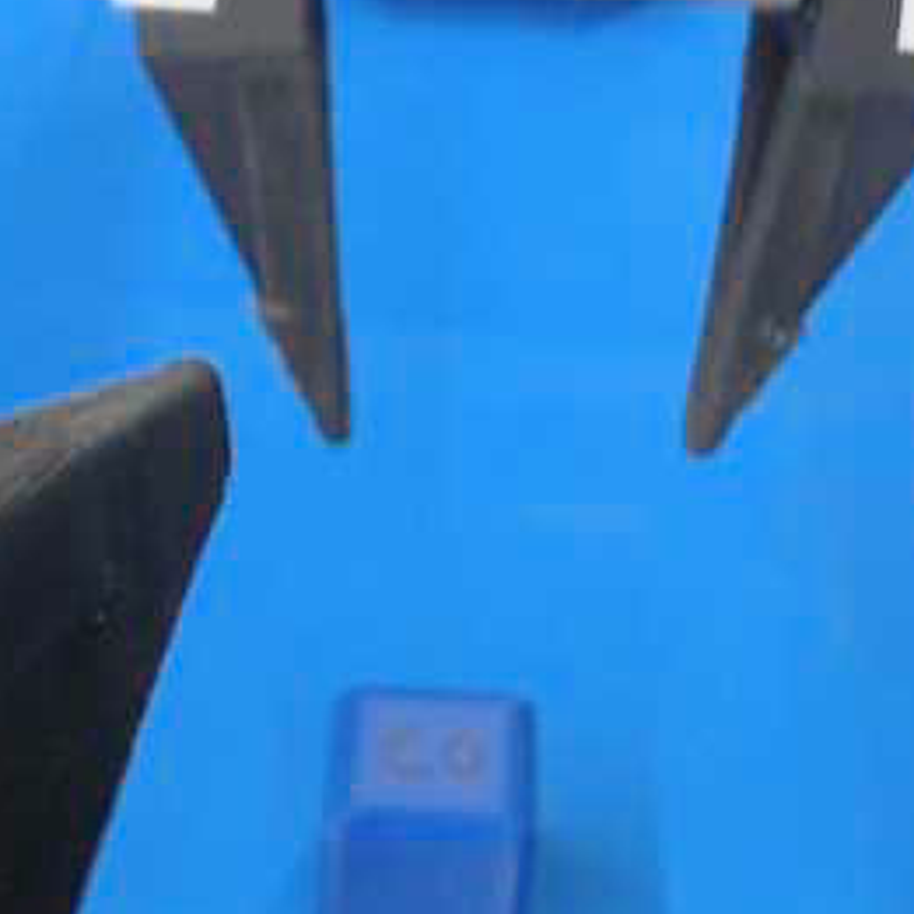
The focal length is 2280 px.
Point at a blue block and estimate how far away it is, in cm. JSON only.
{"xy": [432, 772], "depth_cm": 42.4}
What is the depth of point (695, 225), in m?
0.661
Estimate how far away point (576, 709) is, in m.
0.510
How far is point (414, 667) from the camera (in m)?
0.514
